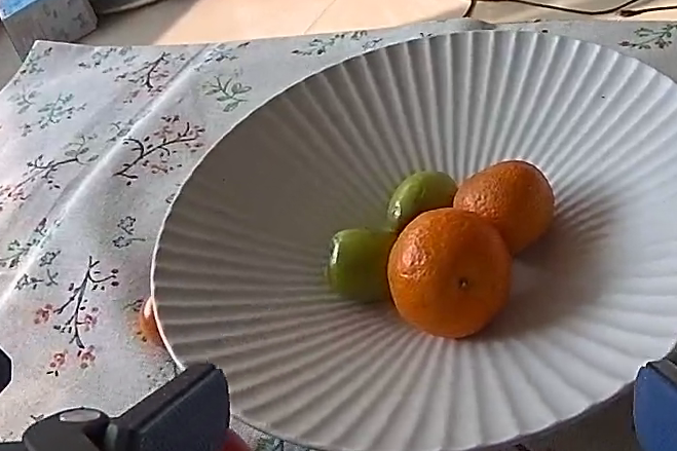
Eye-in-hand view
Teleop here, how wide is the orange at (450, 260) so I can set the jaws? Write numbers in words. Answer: Four centimetres
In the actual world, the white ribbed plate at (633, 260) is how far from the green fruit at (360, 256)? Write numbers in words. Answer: Nine centimetres
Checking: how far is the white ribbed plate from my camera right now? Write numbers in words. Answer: Twenty-five centimetres
